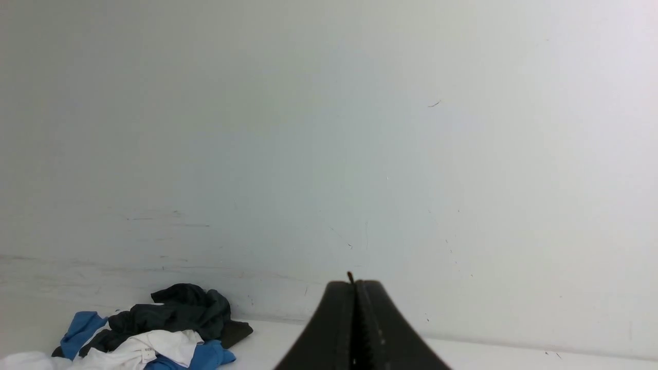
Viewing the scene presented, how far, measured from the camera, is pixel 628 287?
771 millimetres

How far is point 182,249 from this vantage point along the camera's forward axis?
1031 mm

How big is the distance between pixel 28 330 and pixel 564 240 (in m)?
1.115

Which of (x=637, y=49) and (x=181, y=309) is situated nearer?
(x=637, y=49)

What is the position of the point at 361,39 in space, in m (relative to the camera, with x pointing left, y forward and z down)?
(-0.039, 0.794, -0.262)

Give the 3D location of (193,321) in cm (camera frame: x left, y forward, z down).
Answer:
(28.8, 92.3, 25.3)

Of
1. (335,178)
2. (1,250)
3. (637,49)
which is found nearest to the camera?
(637,49)

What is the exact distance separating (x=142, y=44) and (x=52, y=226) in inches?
20.46

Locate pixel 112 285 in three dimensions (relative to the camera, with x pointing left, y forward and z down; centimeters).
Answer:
(54.4, 112.5, 22.1)

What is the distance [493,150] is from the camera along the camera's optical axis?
0.778 metres

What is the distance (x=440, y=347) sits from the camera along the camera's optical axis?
86.3 cm

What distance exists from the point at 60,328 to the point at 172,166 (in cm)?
45.3

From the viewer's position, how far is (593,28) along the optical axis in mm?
693

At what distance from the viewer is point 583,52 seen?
70.5 cm

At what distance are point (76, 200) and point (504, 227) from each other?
0.926m

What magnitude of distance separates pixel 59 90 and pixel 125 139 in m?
0.181

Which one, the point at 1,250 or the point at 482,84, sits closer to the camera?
the point at 482,84

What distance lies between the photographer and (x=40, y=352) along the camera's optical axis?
2.927 ft

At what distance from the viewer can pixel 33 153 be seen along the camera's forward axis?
3.516ft

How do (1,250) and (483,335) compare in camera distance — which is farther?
(1,250)

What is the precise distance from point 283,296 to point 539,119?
60.3cm

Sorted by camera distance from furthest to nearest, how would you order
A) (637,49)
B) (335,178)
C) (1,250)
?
(1,250) → (335,178) → (637,49)

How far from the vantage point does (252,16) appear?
838mm
